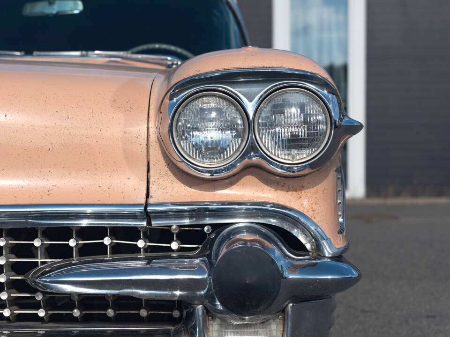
range to the headlight lens at (292, 125): 4.8 ft
the chrome headlight eyebrow depth value: 4.8 ft
the dual headlight camera distance: 4.8 ft
Euclidean the headlight lens at (292, 125)–the chrome molding at (209, 274): 1.1 ft
the chrome molding at (209, 274) distance from lens: 4.7 ft
line length the chrome headlight eyebrow at (251, 105) to the chrome trim strip at (246, 215): 0.7 ft
